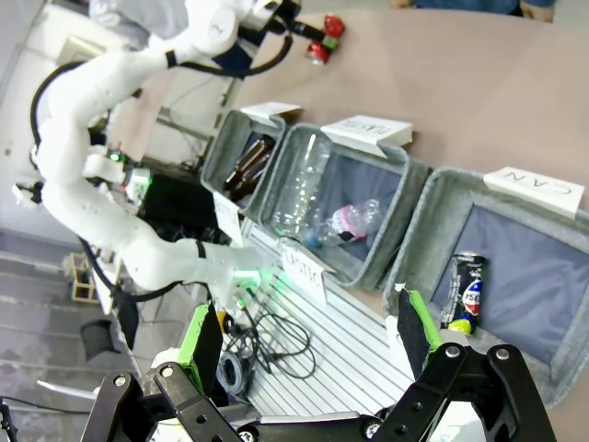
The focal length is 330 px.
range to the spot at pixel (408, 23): 23.3 in
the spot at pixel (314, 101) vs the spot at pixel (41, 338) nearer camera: the spot at pixel (314, 101)
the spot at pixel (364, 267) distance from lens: 18.6 in
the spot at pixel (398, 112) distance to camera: 22.9 in
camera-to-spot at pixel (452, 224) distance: 18.2 in
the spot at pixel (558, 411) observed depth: 11.8 in
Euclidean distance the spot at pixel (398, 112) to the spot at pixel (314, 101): 9.4 in
